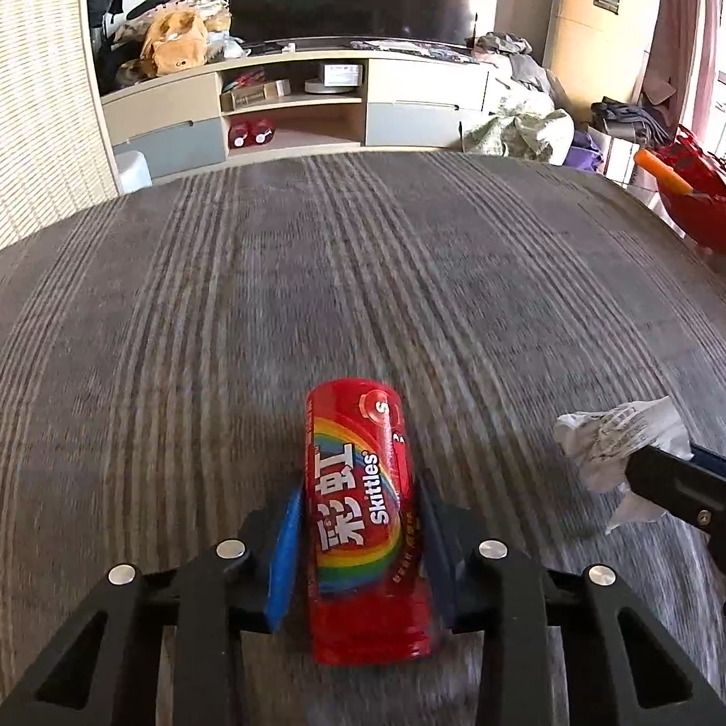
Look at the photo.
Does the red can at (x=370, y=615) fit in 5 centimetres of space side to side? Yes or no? Yes.
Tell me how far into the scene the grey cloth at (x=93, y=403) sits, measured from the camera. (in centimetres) 14.5 centimetres.
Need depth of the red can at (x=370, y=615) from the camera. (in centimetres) 8.6 centimetres.
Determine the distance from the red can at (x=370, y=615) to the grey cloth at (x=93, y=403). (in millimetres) 154 millimetres.
